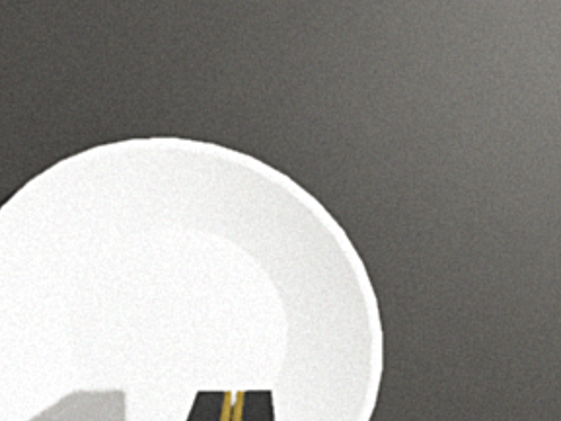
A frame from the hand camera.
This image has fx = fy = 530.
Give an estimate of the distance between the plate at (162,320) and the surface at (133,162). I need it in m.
roughly 0.067 metres
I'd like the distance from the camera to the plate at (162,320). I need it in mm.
I'd estimate 215 millimetres.
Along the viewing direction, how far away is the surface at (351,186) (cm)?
The surface at (351,186) sits about 21.1 centimetres away.
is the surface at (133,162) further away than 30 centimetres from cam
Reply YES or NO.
NO.
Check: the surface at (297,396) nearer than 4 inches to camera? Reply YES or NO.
NO.
